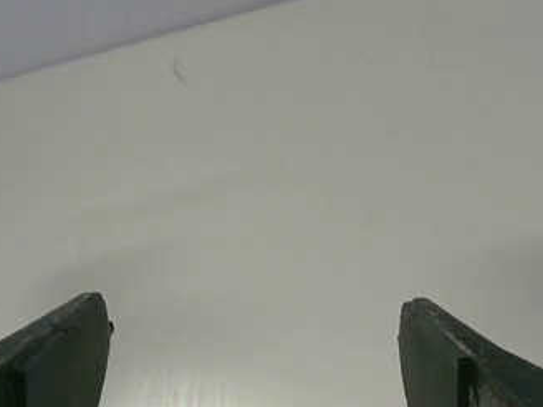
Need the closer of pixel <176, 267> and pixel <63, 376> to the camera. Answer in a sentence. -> It looks like pixel <63, 376> is nearer.
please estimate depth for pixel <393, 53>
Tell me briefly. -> About 544 millimetres.
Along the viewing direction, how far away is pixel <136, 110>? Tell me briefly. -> Estimated at 617 millimetres.
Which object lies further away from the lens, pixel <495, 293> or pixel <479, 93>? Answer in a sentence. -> Pixel <479, 93> is deeper.
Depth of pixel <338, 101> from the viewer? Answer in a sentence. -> It's about 536 millimetres away.
